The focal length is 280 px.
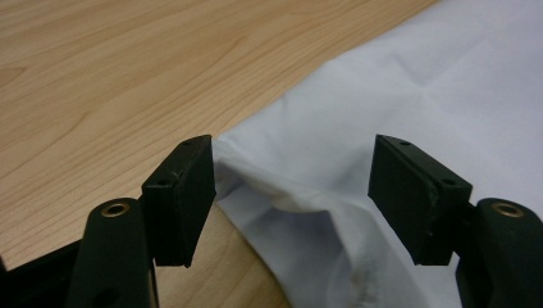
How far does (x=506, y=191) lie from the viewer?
0.136 meters

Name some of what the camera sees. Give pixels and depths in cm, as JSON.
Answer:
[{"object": "shirt", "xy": [331, 127], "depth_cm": 14.0}]

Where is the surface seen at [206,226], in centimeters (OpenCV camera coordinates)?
(-3.0, 3.4, 13.0)

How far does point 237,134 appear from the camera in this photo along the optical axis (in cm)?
14.0

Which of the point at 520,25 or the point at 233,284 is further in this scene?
the point at 520,25

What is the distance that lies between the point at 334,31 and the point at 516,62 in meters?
0.119

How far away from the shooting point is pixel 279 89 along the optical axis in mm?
173

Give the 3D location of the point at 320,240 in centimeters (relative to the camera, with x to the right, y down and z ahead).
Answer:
(1.9, 3.3, 10.6)

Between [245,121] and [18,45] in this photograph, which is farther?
[18,45]

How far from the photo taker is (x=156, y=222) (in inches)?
2.82

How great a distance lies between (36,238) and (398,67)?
0.209m

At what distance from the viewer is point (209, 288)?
117 millimetres

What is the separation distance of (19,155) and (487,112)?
262 millimetres

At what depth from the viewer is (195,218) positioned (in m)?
0.081

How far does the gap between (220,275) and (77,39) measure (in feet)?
0.638

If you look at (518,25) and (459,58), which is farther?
(518,25)

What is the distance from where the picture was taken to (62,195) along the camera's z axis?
0.137m

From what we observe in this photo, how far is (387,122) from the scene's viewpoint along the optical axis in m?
0.146
